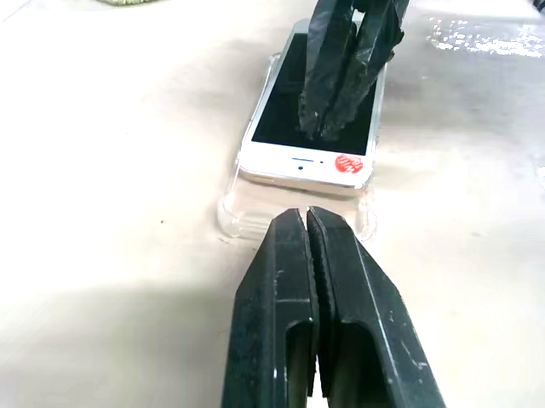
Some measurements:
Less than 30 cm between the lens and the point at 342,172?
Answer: Yes.
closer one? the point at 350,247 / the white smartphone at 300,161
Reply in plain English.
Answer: Comparing how far the point at 350,247 and the white smartphone at 300,161 are from the camera, the nearer is the point at 350,247.
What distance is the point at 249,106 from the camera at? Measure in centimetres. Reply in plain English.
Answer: The range from the camera to the point at 249,106 is 17.1 cm.
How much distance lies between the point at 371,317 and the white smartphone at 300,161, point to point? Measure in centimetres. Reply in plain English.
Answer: The white smartphone at 300,161 lies at a distance from the point at 371,317 of about 8.6 cm.
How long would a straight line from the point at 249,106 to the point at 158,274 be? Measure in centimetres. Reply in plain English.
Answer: The estimated distance from the point at 158,274 to the point at 249,106 is 9.7 cm.
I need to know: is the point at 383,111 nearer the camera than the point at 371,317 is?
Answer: No.
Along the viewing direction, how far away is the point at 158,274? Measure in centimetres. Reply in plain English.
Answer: The estimated depth of the point at 158,274 from the camera is 11.4 cm.
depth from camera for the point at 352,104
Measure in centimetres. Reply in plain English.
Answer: The point at 352,104 is at a depth of 13.0 cm.
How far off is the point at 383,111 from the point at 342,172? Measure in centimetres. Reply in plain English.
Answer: Measured in 3D, the distance from the point at 342,172 to the point at 383,111 is 6.1 cm.
